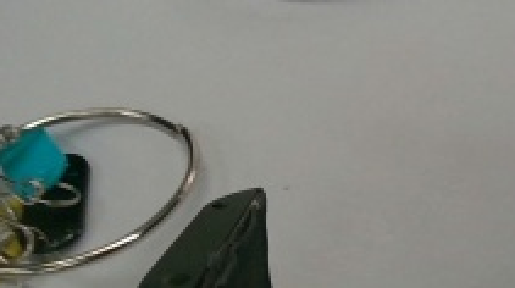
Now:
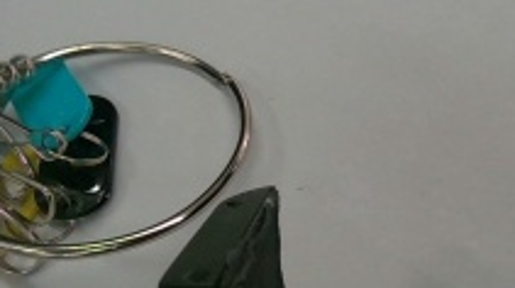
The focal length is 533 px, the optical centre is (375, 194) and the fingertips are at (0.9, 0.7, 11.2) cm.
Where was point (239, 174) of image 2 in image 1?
[187, 202]
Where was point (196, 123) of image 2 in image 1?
[154, 167]
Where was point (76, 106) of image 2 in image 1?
[54, 162]
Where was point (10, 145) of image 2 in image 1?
out of view
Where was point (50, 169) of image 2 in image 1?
[30, 214]
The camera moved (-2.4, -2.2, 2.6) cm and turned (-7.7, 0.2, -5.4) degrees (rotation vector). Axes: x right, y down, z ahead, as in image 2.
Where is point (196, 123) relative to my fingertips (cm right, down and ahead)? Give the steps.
Same point in image 1: (154, 167)
Lens distortion: small
Without the rotation = (154, 167) rotated by (7.7, -0.2, 5.4) degrees = (155, 73)
Shift in y = 73 - 123 = -50 px
Pixels from centre = 73 - 194 = -121 px
Depth = (focal length * move down - pixels from centre * move ahead) / shift = (533 * (-2.2) - (-121) * 2.6) / (-50) = (-1172.6 - (-314.6)) / (-50) = -858 / (-50) = 17.2 cm
Right of the camera = (x - centre x) * depth / focal length = (196 - 375) * 17.2 / 533 = -5.8 cm
Down from the camera = (y - centre y) * depth / focal length = (123 - 194) * 17.2 / 533 = -2.3 cm
From the fingertips = (right, down, depth) - fingertips = (-5.8, -2.3, 17.2) - (0.9, 0.7, 11.2) = (-6.7, -3.0, 6.0) cm
Would closing now pinch that exact spot? no
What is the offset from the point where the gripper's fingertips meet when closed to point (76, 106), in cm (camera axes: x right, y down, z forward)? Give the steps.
Same point in image 1: (54, 162)
Lens distortion: small
Without the rotation = (54, 162) rotated by (7.7, -0.2, 5.4) degrees = (53, 58)
Shift in y = 58 - 106 = -48 px
Pixels from centre = 58 - 194 = -136 px
Depth = (focal length * move down - pixels from centre * move ahead) / shift = (533 * (-2.2) - (-136) * 2.6) / (-48) = (-1172.6 - (-353.6)) / (-48) = -819 / (-48) = 17.1 cm
Right of the camera = (x - centre x) * depth / focal length = (76 - 375) * 17.1 / 533 = -9.6 cm
Down from the camera = (y - centre y) * depth / focal length = (106 - 194) * 17.1 / 533 = -2.8 cm
From the fingertips = (right, down, depth) - fingertips = (-9.6, -2.8, 17.1) - (0.9, 0.7, 11.2) = (-10.5, -3.5, 5.9) cm
Would closing now pinch that exact spot? no
